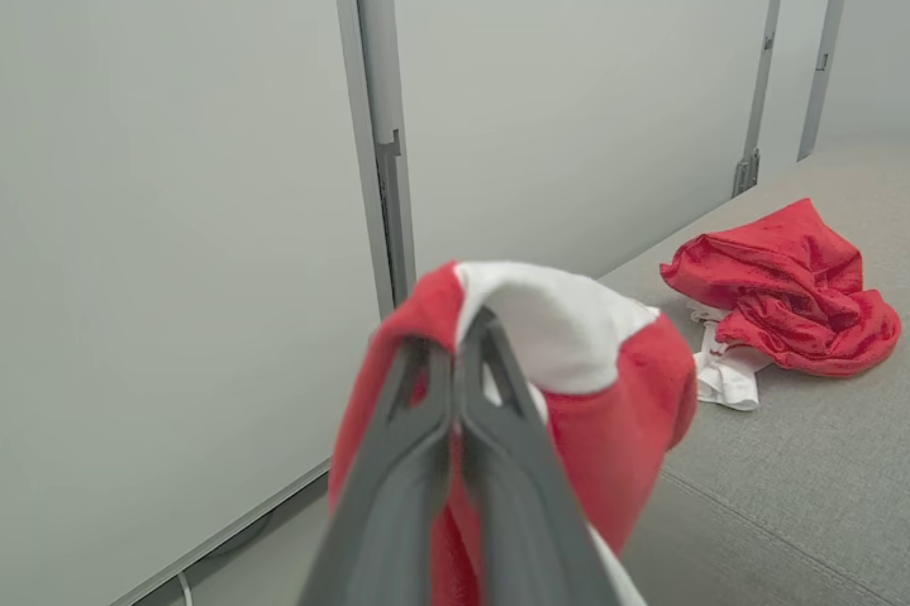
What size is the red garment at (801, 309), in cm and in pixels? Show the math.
True span ≈ 15.5 cm
Endpoints: (730, 230), (857, 372)
Apparent span = √((857 − 730)² + (372 − 230)²) = 191 px
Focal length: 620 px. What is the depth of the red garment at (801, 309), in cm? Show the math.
Distance = focal length × true span / apparent span = 620 × 15.5 / 191 = 50.3 cm
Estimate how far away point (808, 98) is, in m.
1.416
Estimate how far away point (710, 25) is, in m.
1.226
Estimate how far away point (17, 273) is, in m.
0.528
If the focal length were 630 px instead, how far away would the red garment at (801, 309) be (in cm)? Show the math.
Distance = focal length × true span / apparent span = 630 × 15.5 / 191 = 51.1 cm
